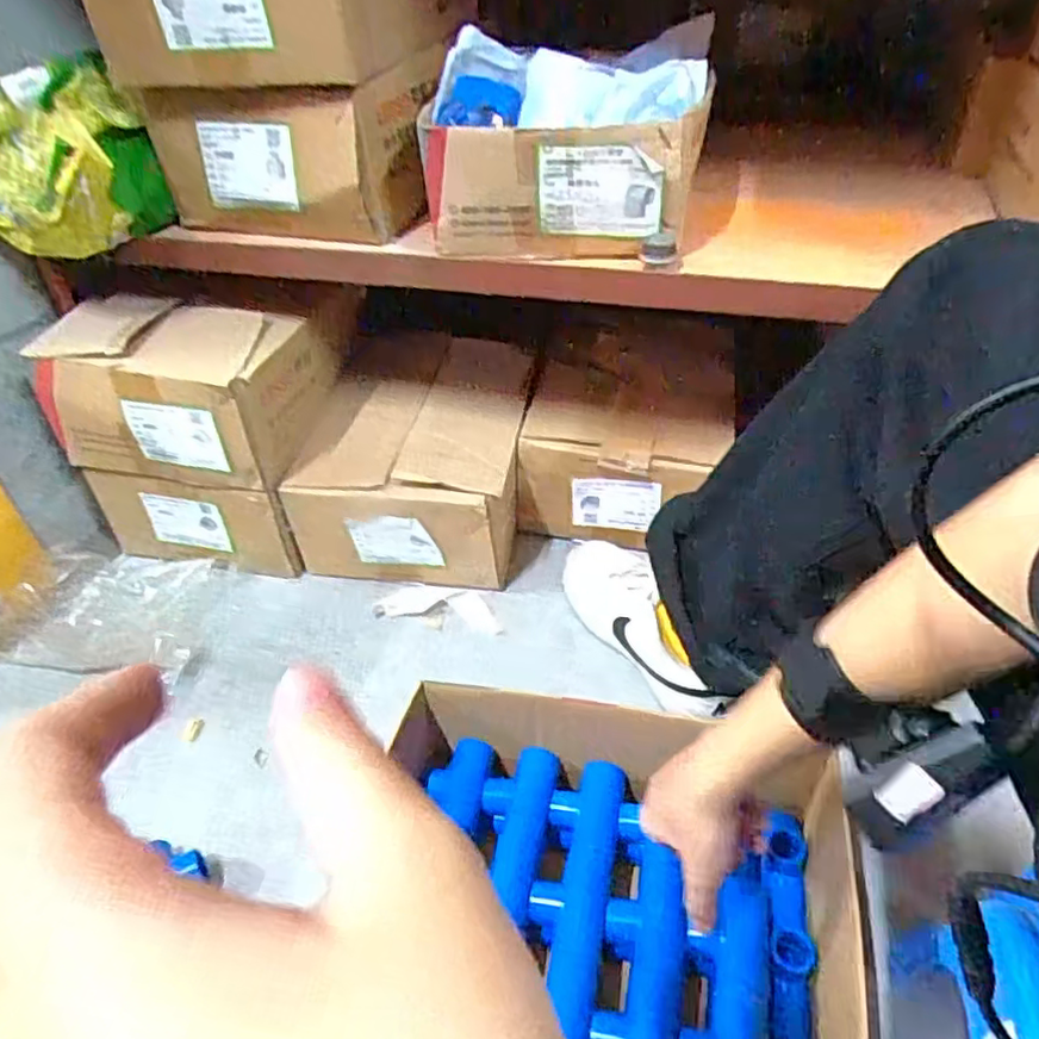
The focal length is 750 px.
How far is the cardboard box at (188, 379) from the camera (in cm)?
74.6
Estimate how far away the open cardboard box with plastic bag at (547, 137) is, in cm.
60.3
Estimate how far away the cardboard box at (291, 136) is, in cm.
67.1
